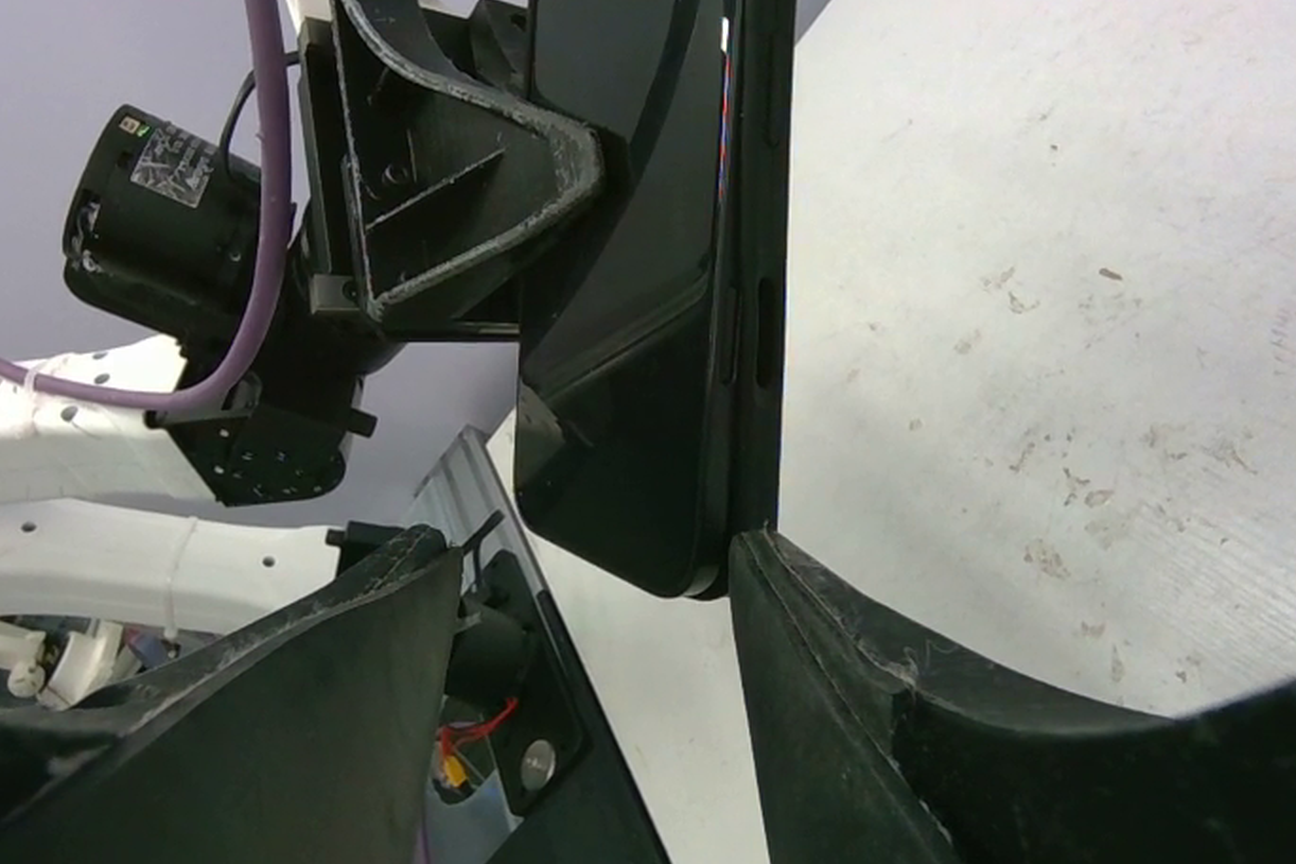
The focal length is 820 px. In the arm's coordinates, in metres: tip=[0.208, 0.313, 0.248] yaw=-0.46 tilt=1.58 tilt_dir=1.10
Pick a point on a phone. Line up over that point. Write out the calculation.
Phone: pixel (661, 61)
Spot straight below the gripper: (665, 579)
Error right in the picture ≈ 0.049 m
Error up in the picture ≈ 0.071 m
Picture right, in the arm's axes = (cos(yaw), sin(yaw)) = (cos(-0.46), sin(-0.46)) = (0.896, -0.444)
Picture up, in the arm's axes = (-sin(yaw), cos(yaw)) = (0.444, 0.896)
Move = error right × picture right + error up × picture up = 0.049 × (0.896, -0.444) + 0.071 × (0.444, 0.896) = (0.075, 0.042) m
Target = tip + move = (0.208, 0.313) + (0.075, 0.042) = (0.283, 0.355) m
Distance to move = √(0.075² + 0.042²) = 0.086 m
Lined up before the move (within 0.02 m)? 0.086 ≥ 0.02, so no
